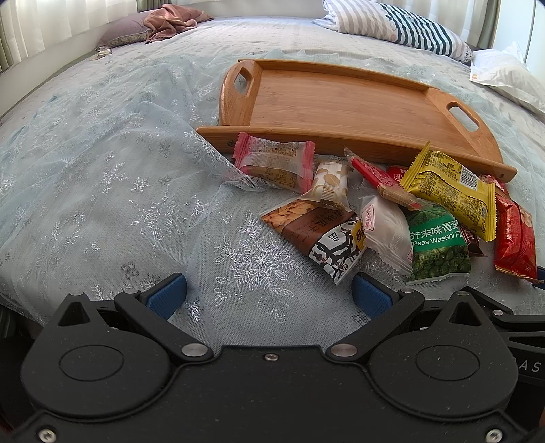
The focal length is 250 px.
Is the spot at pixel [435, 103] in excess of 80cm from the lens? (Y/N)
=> N.
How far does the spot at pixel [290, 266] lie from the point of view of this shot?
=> Estimated at 15cm.
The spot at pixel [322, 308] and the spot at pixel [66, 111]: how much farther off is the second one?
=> by 19cm
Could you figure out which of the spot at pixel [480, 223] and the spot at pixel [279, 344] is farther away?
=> The spot at pixel [480, 223].
